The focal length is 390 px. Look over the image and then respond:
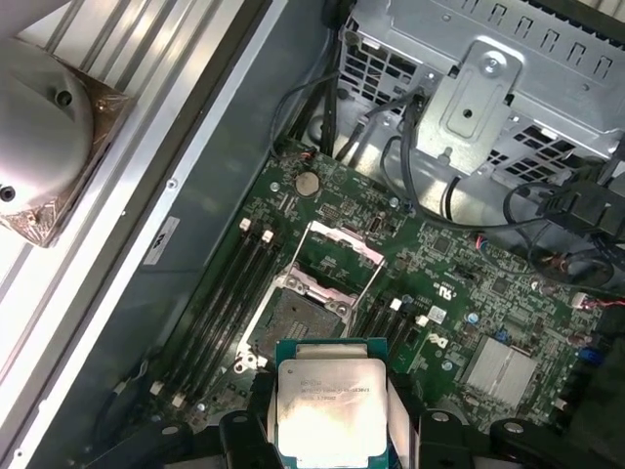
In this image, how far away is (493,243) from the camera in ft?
1.084

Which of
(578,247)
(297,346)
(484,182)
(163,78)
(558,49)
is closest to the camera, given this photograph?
(297,346)

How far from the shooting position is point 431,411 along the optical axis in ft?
0.373

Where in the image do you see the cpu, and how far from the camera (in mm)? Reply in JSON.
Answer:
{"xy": [331, 406], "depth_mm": 153}

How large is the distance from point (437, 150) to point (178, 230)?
168 mm

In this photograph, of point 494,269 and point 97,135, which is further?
point 97,135

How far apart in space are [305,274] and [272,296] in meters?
0.033

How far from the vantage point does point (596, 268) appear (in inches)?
12.49

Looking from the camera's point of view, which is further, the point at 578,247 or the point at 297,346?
the point at 578,247

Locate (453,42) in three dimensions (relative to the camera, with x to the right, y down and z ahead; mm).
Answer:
(94, -128, 251)

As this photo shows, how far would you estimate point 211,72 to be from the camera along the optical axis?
0.181 m

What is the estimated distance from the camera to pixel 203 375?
0.317m

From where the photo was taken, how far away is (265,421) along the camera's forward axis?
0.121 meters

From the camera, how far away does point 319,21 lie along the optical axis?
0.282m

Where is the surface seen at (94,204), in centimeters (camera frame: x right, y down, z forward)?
(-19.9, -3.2, 35.5)

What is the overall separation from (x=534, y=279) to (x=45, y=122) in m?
0.412

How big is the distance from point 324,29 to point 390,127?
98 millimetres

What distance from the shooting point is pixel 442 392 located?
0.314m
